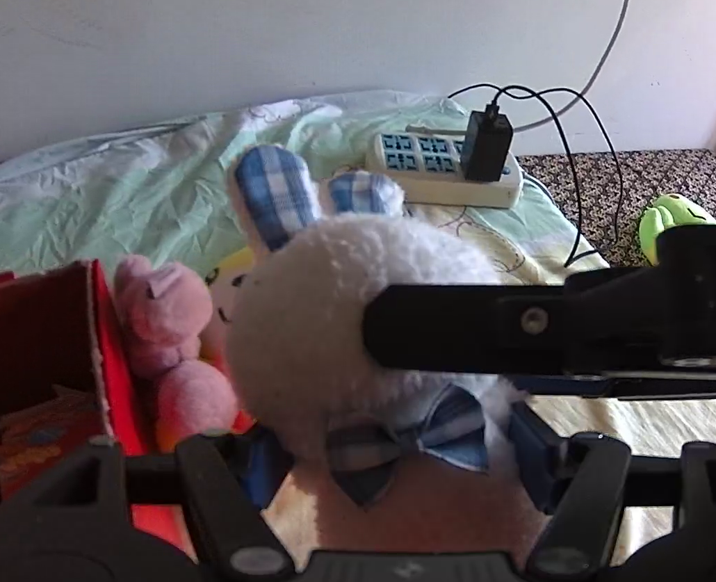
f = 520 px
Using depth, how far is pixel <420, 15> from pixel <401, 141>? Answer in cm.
22.3 centimeters
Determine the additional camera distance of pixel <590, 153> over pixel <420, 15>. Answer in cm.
31.7 centimeters
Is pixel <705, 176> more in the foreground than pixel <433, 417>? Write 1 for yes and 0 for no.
0
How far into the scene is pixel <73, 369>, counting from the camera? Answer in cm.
29.7 centimeters
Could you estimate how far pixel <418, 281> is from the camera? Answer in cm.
11.2 centimeters
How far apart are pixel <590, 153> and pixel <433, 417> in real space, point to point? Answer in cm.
100.3 centimeters
